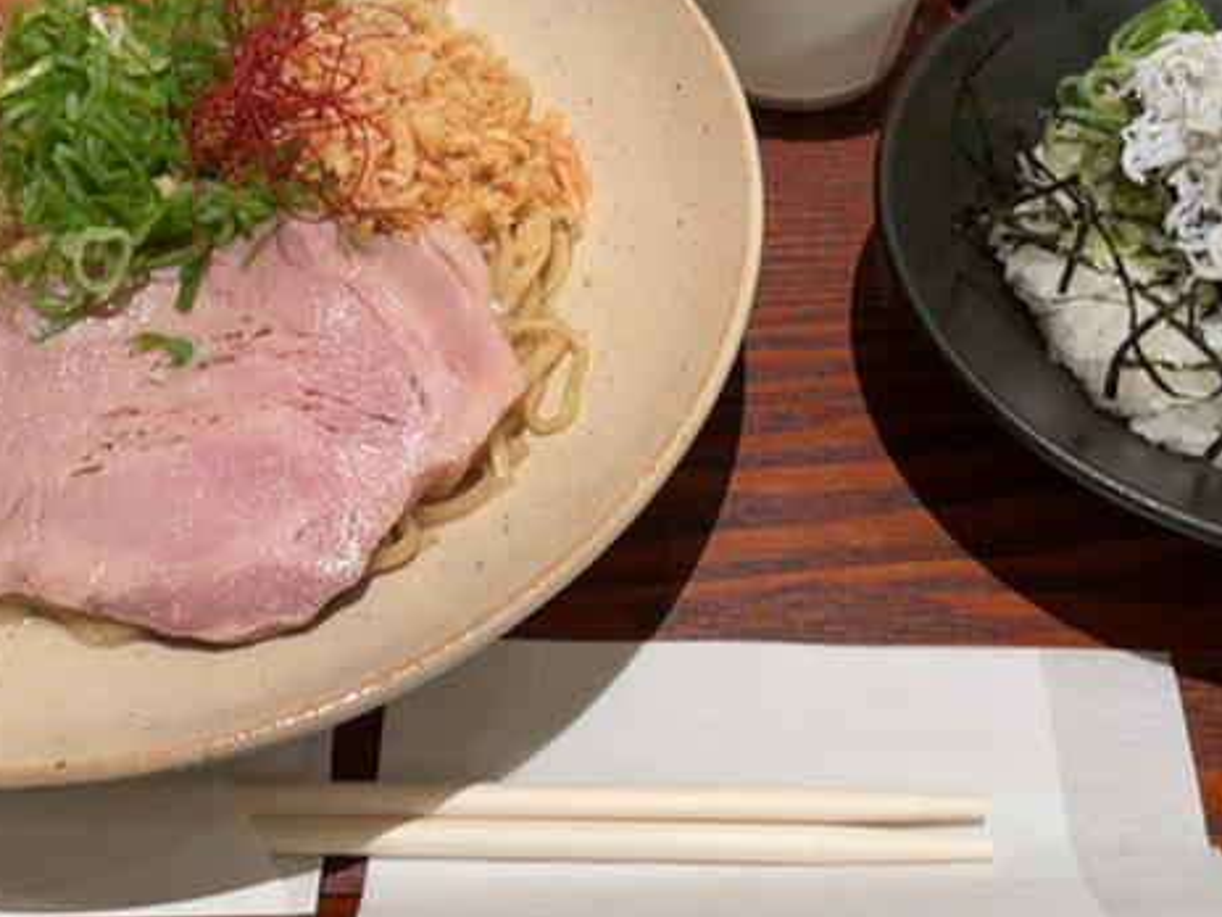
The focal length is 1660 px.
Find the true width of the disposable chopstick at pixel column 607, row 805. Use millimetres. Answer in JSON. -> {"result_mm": 5}
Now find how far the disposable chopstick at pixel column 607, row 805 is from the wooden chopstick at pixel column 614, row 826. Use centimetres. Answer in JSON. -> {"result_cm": 0.4}
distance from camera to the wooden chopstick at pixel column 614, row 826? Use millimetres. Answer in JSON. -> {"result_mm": 276}
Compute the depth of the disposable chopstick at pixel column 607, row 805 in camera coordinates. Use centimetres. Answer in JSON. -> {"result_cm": 27.5}
